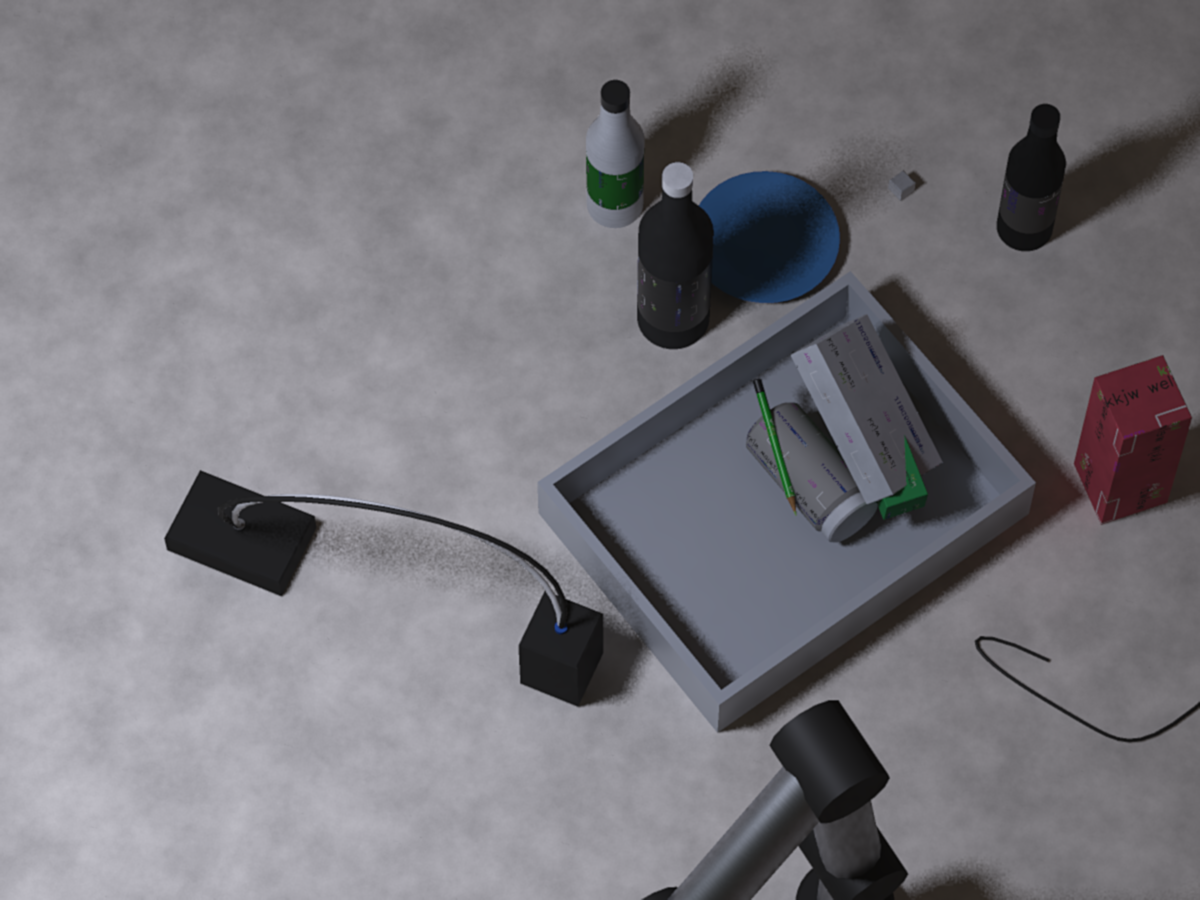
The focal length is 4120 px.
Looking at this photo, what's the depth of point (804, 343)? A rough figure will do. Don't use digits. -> Fourteen feet
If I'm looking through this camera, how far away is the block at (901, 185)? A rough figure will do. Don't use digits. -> Fourteen feet
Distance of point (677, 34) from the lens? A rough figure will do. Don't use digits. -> Fifteen feet
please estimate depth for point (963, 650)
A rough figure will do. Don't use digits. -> Fourteen feet
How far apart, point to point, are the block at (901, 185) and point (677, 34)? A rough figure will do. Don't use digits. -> One foot
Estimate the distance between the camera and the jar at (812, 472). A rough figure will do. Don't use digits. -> Fourteen feet
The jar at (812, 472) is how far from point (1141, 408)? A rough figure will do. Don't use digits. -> One foot
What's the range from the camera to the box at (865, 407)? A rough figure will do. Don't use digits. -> Thirteen feet
